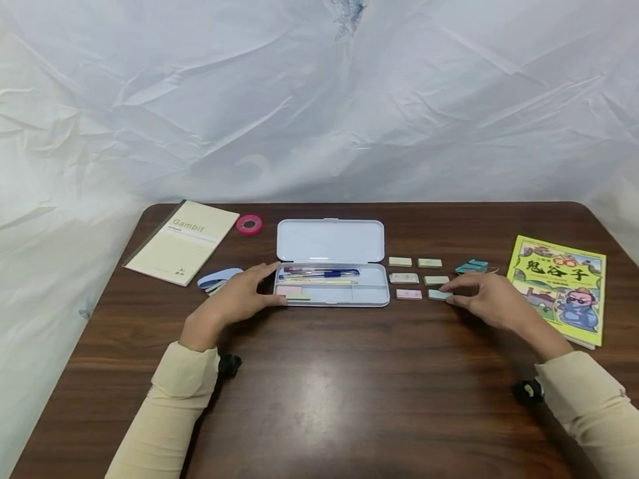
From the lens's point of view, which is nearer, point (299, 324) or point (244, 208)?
point (299, 324)

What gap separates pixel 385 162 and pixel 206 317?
42.6 cm

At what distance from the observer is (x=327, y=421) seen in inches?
16.74

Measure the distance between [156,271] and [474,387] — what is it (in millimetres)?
575

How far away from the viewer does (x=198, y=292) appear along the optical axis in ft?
1.831

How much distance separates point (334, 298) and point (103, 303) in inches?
16.20

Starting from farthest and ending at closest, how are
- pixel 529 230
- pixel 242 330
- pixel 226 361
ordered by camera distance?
pixel 529 230 → pixel 242 330 → pixel 226 361

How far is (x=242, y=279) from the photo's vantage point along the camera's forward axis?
0.467m

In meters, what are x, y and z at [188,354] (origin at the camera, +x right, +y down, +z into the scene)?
(-0.163, 0.159, 0.380)

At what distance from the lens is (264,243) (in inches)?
24.24

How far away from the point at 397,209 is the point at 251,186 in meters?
0.335

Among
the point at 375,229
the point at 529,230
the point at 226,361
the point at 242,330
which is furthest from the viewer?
the point at 529,230

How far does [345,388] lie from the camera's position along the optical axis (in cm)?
45.0

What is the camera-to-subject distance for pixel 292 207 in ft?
2.350

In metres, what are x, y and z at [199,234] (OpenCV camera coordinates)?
(-0.250, -0.011, 0.636)

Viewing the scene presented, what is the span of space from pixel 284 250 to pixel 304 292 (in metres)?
0.094

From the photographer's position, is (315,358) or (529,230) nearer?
(315,358)

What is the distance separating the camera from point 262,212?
0.696 metres

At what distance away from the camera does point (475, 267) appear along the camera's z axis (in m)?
0.571

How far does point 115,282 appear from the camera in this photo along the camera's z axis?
571mm

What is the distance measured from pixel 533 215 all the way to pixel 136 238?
85.0 centimetres

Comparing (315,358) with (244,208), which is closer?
(315,358)

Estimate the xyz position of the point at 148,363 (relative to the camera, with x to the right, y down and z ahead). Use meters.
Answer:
(-0.260, 0.209, 0.465)
